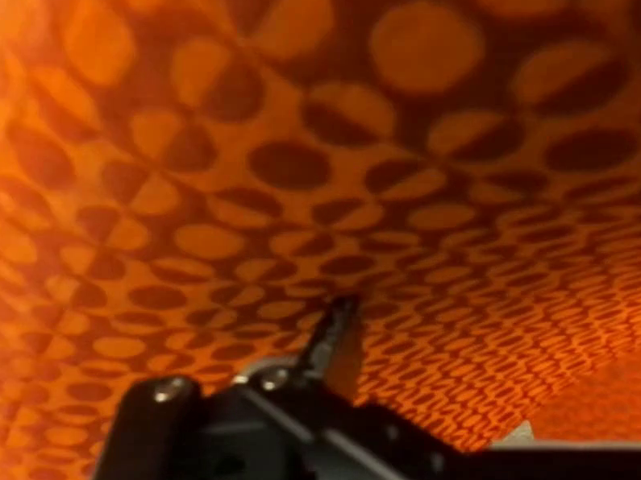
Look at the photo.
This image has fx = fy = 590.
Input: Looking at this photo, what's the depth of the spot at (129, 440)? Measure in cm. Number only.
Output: 9.9
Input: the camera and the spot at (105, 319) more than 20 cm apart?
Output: No
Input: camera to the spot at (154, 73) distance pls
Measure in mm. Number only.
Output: 86
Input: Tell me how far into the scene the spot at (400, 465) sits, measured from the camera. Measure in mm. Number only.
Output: 83
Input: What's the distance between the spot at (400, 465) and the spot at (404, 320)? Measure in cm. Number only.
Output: 8.4
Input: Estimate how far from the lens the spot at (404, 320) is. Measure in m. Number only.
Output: 0.165
